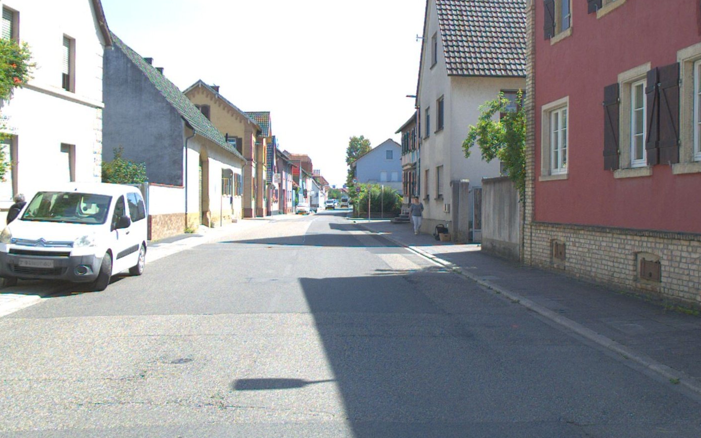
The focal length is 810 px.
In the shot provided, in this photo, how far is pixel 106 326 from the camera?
32.6 feet

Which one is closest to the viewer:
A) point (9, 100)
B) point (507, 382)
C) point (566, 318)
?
point (507, 382)

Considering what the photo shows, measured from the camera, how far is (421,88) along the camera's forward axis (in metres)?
38.2

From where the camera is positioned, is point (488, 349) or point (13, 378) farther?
point (488, 349)

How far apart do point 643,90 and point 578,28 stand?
8.37 feet

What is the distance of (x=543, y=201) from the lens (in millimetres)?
17548

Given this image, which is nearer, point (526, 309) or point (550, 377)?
point (550, 377)

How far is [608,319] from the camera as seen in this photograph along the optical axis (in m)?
10.2

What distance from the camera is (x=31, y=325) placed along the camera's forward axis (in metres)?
10.2

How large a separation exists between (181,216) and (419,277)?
19876 millimetres

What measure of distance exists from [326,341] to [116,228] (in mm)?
7072

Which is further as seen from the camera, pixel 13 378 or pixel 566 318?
pixel 566 318

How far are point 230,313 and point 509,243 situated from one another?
439 inches

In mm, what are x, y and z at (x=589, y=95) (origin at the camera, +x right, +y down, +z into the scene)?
(4462, -2189, 14803)

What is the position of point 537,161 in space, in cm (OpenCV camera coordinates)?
(421, -123, 1796)

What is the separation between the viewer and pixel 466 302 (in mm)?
12319

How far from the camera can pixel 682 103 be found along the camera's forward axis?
11.3 metres

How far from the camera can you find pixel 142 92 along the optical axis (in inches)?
1391

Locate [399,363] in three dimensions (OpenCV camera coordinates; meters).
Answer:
(0.46, 1.30, 7.66)

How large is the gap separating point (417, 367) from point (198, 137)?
33251mm

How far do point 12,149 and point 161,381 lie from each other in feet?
43.4

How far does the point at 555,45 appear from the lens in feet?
54.4

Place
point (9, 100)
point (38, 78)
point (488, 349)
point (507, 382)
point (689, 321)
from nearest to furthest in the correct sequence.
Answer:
point (507, 382) → point (488, 349) → point (689, 321) → point (9, 100) → point (38, 78)
